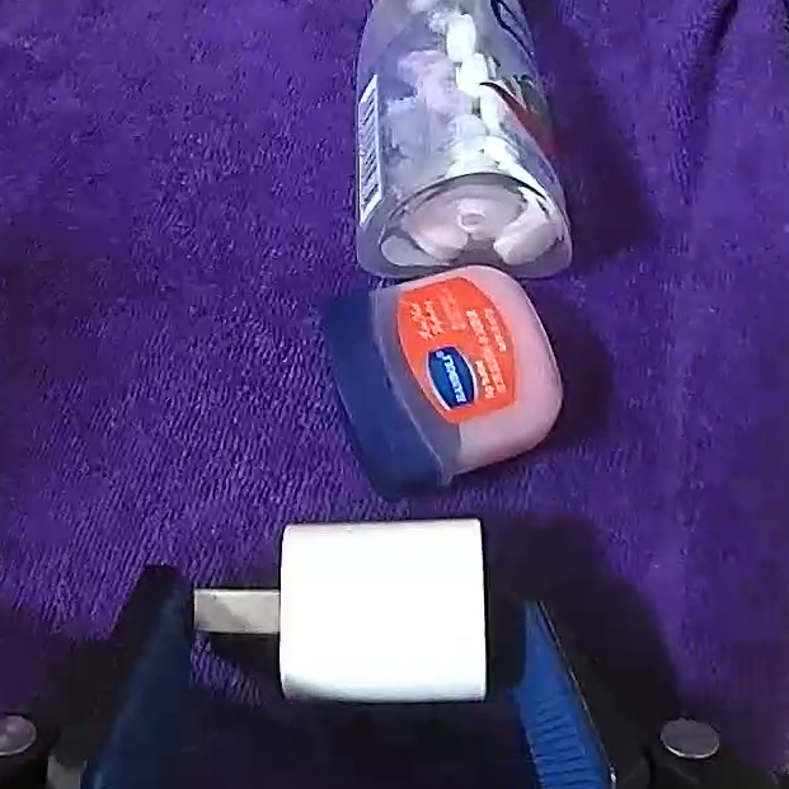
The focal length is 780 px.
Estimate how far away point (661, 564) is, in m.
0.116
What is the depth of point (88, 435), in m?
0.143
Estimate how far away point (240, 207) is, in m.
0.158
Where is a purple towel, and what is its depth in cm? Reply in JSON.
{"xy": [18, 357], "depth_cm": 15.1}
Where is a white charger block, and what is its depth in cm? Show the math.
Position in the image: (385, 604)
Edges: (281, 615), (484, 609)
Apparent size = sqrt((484 - 281)^2 + (615 - 609)^2) = 203 px
Real size ≈ 2.7 cm
Depth = focal length * real size / apparent size = 780 * 2.7 / 203 = 10.4 cm
